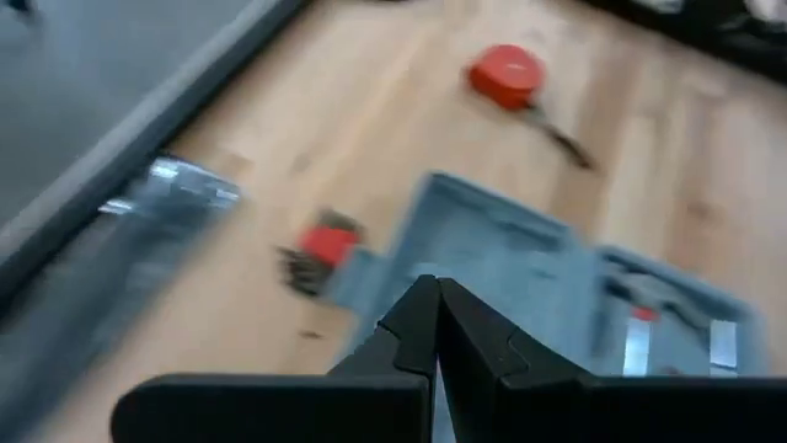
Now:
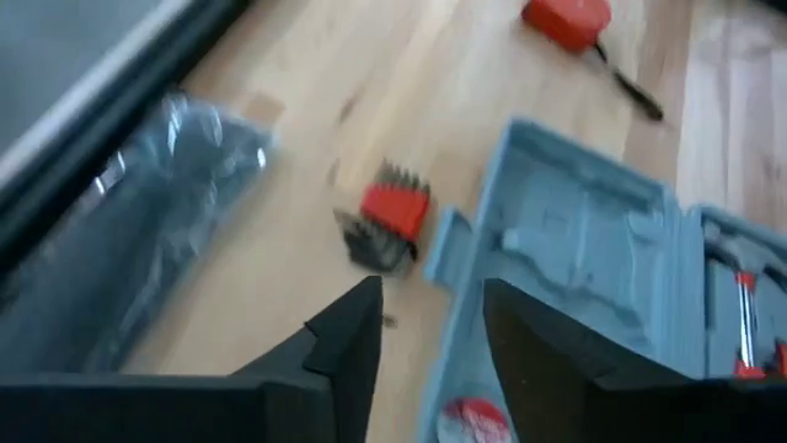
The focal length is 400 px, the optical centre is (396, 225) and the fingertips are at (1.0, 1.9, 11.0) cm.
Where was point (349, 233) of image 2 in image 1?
[290, 266]
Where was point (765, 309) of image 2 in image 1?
[661, 339]
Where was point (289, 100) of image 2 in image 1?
[254, 157]
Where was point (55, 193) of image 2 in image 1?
[68, 226]
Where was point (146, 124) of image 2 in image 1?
[137, 180]
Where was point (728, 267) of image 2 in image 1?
[628, 301]
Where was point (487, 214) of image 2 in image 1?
[401, 250]
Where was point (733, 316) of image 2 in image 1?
[626, 344]
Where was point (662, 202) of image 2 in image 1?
[565, 242]
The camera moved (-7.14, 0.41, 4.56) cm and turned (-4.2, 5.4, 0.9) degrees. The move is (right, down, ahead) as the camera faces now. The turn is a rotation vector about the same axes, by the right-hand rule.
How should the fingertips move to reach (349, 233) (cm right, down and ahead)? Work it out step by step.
Same point in image 1: (290, 266)
Lens distortion: small
Corrected for the turn = (290, 266) rotated by (4.2, -5.4, -0.9) degrees = (250, 239)
Disparity in x = 250 - 349 = -99 px
Pixels from centre = 250 - 396 = -146 px
Depth = (focal length · move right - pixels from centre · move ahead) / disparity = (400 · (-7.14) - (-146) · 4.56) / (-99) = (-2856 - (-665.76)) / (-99) = -2190.24 / (-99) = 22.1 cm
Right of the camera = (x - centre x) · depth / focal length = (349 - 396) · 22.1 / 400 = -2.6 cm
Down from the camera = (y - centre y) · depth / focal length = (233 - 225) · 22.1 / 400 = 0.4 cm
Offset = (right, down, depth) - fingertips = (-2.6, 0.4, 22.1) - (1.0, 1.9, 11.0) = (-3.6, -1.5, 11.1) cm
Is that point where the fingertips would close? no
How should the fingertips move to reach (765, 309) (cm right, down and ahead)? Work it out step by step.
Same point in image 1: (661, 339)
Lens distortion: small
Corrected for the turn = (661, 339) rotated by (4.2, -5.4, -0.9) degrees = (607, 299)
Disparity in x = 607 - 765 = -158 px
Pixels from centre = 607 - 396 = 211 px
Depth = (focal length · move right - pixels from centre · move ahead) / disparity = (400 · (-7.14) - 211 · 4.56) / (-158) = (-2856 - 962.16) / (-158) = -3818.16 / (-158) = 24.2 cm
Right of the camera ≈ 22.6 cm
Down from the camera ≈ 5.2 cm
Offset = (right, down, depth) - fingertips = (22.6, 5.2, 24.2) - (1.0, 1.9, 11.0) = (21.6, 3.3, 13.2) cm
Is that point where the fingertips would close? no
